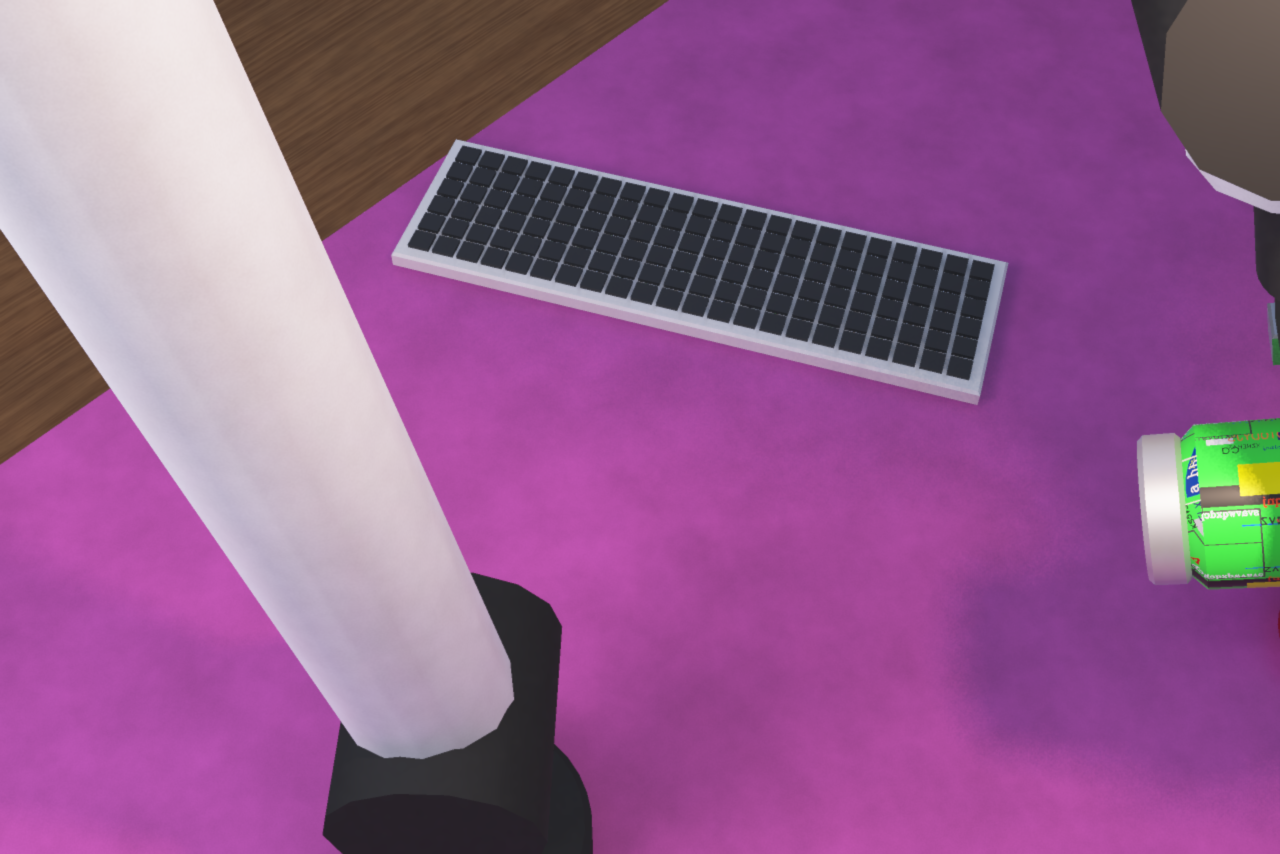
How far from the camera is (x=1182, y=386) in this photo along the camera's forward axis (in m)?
1.028

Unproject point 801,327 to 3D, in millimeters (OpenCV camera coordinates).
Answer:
(114, -70, 1034)

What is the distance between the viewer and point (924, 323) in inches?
40.84

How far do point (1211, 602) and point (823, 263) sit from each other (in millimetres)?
355

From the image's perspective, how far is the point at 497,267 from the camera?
1067 millimetres

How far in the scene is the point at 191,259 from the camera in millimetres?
393

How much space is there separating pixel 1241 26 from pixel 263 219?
0.831 ft

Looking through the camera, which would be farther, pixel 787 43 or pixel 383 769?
pixel 787 43

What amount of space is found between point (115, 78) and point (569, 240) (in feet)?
2.434

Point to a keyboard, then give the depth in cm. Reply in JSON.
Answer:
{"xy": [710, 269], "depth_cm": 106.6}

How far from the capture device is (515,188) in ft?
3.667

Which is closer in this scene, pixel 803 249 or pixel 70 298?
pixel 70 298

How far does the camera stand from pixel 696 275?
3.485 feet

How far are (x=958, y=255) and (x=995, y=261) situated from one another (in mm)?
27

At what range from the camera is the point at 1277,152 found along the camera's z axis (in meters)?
0.348

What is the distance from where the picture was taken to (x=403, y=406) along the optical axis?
3.313 feet

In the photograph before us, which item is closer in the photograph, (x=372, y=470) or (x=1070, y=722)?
(x=372, y=470)

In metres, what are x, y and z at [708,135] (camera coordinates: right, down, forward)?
(0.055, -0.233, 1.176)
